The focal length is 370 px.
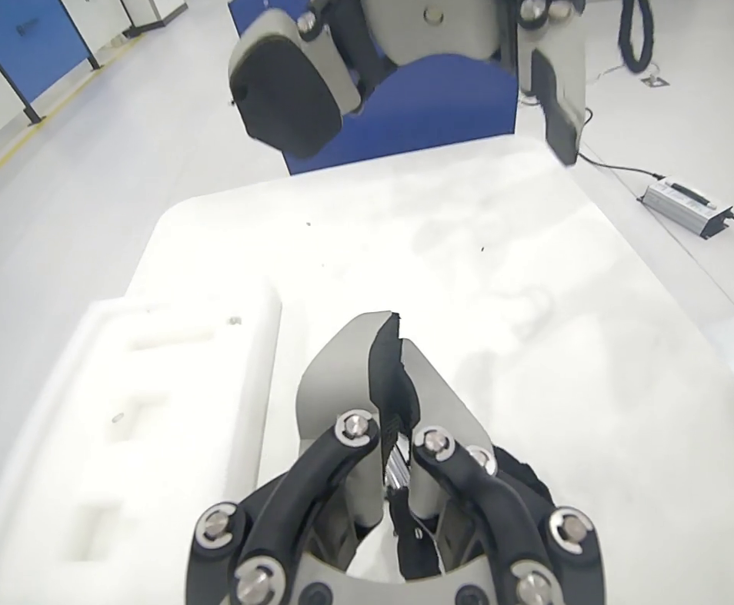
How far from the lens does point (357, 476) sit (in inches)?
3.25

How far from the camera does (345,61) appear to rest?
178 mm

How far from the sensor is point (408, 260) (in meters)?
0.428

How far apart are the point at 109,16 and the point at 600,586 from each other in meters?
6.554

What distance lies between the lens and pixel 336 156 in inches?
26.05

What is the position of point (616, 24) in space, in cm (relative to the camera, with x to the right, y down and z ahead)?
(180.8, -203.6, 261.2)

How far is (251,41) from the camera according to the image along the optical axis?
0.157 m

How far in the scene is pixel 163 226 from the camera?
0.577 metres

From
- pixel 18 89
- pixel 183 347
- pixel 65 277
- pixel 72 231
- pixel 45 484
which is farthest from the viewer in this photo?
pixel 18 89

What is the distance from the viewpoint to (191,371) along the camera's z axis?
0.328 meters

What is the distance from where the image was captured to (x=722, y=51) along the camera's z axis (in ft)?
6.978

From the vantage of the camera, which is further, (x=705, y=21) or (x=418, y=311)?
(x=705, y=21)

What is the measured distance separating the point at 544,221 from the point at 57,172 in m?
3.154

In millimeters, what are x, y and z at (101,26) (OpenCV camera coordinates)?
(-3067, -3191, 4480)

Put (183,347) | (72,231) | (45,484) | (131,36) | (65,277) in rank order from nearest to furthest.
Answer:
1. (45,484)
2. (183,347)
3. (65,277)
4. (72,231)
5. (131,36)

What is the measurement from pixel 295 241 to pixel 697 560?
1.600 ft

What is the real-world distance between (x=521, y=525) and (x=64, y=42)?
561.3 centimetres

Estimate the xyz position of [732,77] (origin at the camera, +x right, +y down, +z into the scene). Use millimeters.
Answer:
(2055, -1297, 1896)

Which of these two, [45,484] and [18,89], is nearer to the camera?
[45,484]

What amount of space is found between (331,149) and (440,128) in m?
0.185

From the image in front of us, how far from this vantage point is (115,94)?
3463mm

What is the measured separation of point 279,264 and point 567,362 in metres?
0.338

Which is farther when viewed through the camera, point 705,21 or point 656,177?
point 705,21
